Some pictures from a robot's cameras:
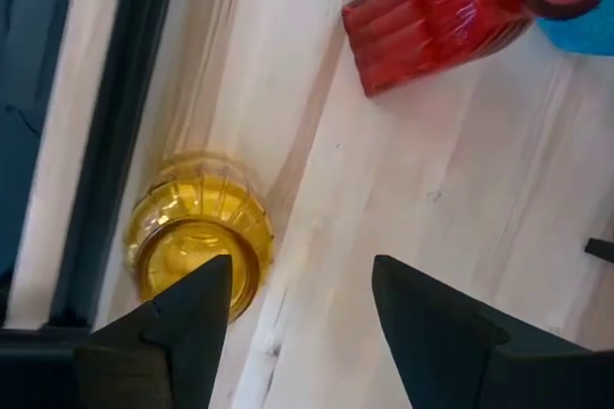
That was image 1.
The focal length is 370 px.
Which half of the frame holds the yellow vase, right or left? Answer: left
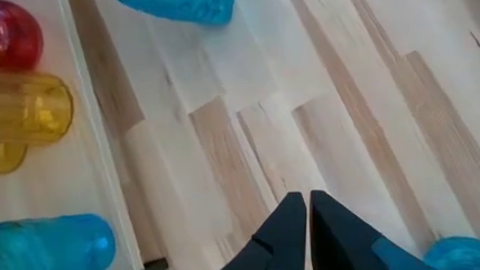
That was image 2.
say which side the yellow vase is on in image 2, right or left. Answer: left
